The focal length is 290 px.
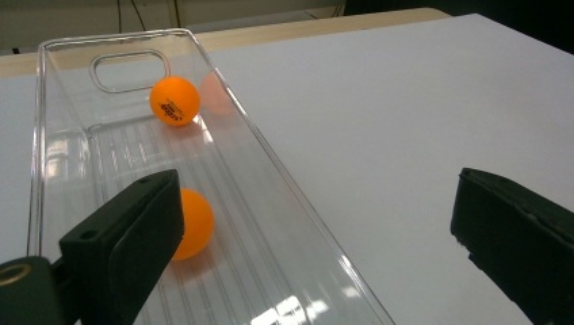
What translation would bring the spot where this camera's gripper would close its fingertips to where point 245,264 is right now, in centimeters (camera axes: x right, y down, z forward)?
(-3.5, 5.5, 6.7)

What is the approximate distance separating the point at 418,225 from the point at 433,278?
0.039 m

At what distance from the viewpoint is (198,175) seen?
0.734 ft

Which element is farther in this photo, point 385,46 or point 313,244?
point 385,46

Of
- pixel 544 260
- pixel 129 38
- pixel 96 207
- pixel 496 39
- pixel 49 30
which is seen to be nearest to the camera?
pixel 544 260

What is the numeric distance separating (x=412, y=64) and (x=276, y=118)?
230 millimetres

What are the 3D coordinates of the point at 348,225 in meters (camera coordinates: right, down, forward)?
(0.044, 0.045, 0.209)

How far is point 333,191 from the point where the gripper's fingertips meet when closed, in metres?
0.119

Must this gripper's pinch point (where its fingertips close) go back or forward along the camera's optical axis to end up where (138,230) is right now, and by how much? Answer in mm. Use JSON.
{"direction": "back", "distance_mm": 52}

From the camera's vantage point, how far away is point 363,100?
1.052 feet

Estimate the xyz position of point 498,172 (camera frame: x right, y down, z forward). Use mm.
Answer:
(193, 9, 265)

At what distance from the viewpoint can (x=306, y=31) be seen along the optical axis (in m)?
0.474

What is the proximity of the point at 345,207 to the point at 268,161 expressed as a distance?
7.2 centimetres

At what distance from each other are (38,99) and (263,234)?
0.147 metres

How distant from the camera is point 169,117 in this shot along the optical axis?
23.4cm

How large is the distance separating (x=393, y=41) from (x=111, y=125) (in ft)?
1.287

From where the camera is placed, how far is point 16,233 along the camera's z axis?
18.0 cm

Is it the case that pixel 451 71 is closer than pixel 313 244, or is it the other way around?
pixel 313 244

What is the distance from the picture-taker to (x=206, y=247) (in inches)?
7.28

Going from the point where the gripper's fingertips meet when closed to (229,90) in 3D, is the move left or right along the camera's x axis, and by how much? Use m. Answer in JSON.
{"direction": "left", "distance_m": 0.044}

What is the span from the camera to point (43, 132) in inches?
5.47

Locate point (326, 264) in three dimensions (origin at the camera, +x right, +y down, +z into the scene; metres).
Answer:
(0.025, 0.065, 0.186)

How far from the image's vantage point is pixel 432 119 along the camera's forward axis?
31.0 centimetres

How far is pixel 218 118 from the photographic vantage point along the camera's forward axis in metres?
0.272

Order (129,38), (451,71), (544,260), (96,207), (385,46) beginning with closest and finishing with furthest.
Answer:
(544,260) → (96,207) → (129,38) → (451,71) → (385,46)

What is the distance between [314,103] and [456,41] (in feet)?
1.051

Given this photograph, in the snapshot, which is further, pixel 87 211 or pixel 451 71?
pixel 451 71
